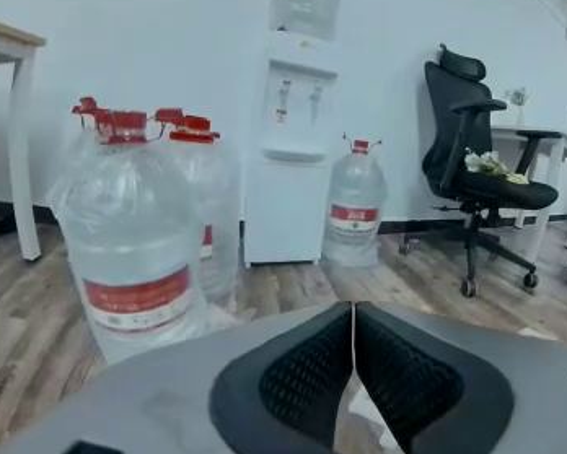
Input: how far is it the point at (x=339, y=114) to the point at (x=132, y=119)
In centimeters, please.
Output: Roughly 90.1 cm.
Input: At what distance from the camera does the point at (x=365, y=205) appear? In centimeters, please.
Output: Roughly 93.1 cm.
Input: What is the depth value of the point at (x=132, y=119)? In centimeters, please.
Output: Roughly 39.2 cm.
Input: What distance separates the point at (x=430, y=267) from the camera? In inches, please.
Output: Roughly 38.1 in.
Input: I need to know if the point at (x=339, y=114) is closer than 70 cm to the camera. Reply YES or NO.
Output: NO.
